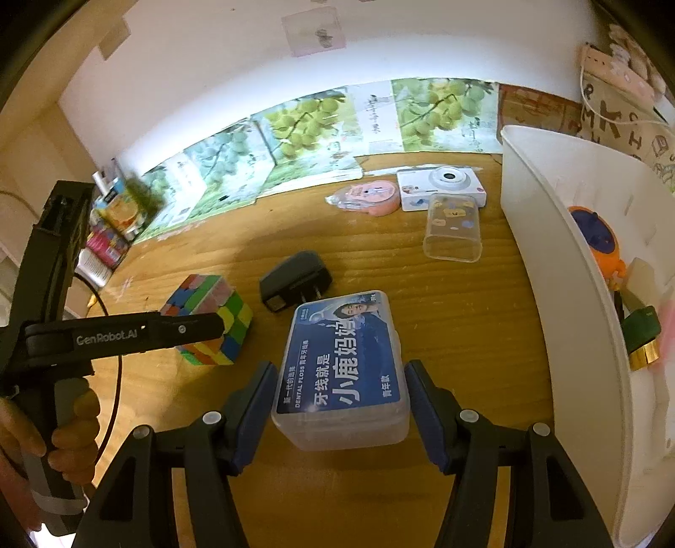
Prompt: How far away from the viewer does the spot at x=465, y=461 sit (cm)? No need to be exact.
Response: 5

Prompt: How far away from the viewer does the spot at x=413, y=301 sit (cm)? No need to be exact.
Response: 19

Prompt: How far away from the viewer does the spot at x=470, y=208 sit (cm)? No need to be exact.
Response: 20

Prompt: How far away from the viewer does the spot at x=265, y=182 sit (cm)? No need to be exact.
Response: 36

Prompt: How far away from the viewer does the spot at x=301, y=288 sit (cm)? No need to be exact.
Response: 21

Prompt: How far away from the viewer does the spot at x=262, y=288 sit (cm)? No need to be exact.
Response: 21

